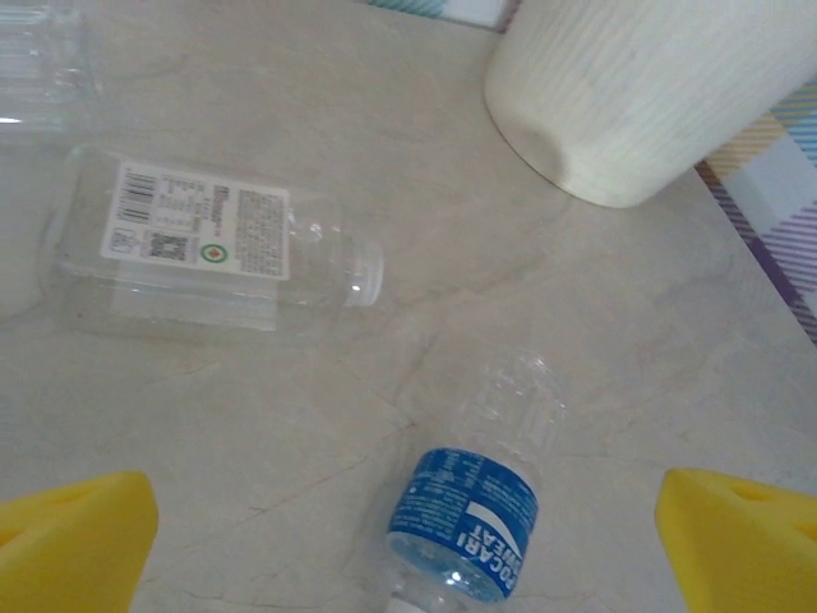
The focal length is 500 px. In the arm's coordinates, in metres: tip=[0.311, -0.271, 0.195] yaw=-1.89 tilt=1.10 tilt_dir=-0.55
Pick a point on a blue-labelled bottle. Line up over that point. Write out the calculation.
Blue-labelled bottle: pixel (464, 517)
Going straight down, the gripper lands at: (249, 585)
Offset right in the image ≈ 0.077 m
Offset up in the image ≈ 0.022 m
Image right, in the arm's axes = (cos(yaw), sin(yaw)) = (cos(-1.89), sin(-1.89)) = (-0.314, -0.949)
Image up, in the arm's axes = (-sin(yaw), cos(yaw)) = (0.949, -0.314)
Move = offset right · image right + offset up · image up = 0.077 · (-0.314, -0.949) + 0.022 · (0.949, -0.314) = (-0.003, -0.080) m
Target = tip + move = (0.311, -0.271) + (-0.003, -0.080) = (0.308, -0.351) m
Distance to move = √((-0.003)² + (-0.080)²) = 0.080 m
Lined up before moving (within 0.02 m)? 0.080 ≥ 0.02, so no
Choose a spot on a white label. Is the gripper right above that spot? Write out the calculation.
White label: pixel (171, 217)
Going straight down, the gripper lands at: (249, 585)
Offset right in the image ≈ -0.070 m
Offset up in the image ≈ 0.152 m
Image right, in the arm's axes = (cos(yaw), sin(yaw)) = (cos(-1.89), sin(-1.89)) = (-0.314, -0.949)
Image up, in the arm's axes = (-sin(yaw), cos(yaw)) = (0.949, -0.314)
Move = offset right · image right + offset up · image up = -0.070 · (-0.314, -0.949) + 0.152 · (0.949, -0.314) = (0.166, 0.019) m
Target = tip + move = (0.311, -0.271) + (0.166, 0.019) = (0.477, -0.252) m
Distance to move = √(0.166² + 0.019²) = 0.167 m
Lined up (within 0.02 m)? 0.167 ≥ 0.02, so no
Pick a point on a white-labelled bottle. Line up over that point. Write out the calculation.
White-labelled bottle: pixel (166, 249)
Going straight down, the gripper lands at: (249, 585)
Offset right in the image ≈ -0.068 m
Offset up in the image ≈ 0.131 m
Image right, in the arm's axes = (cos(yaw), sin(yaw)) = (cos(-1.89), sin(-1.89)) = (-0.314, -0.949)
Image up, in the arm's axes = (-sin(yaw), cos(yaw)) = (0.949, -0.314)
Move = offset right · image right + offset up · image up = -0.068 · (-0.314, -0.949) + 0.131 · (0.949, -0.314) = (0.146, 0.023) m
Target = tip + move = (0.311, -0.271) + (0.146, 0.023) = (0.457, -0.248) m
Distance to move = √(0.146² + 0.023²) = 0.148 m
Lined up before moving (within 0.02 m)? 0.148 ≥ 0.02, so no
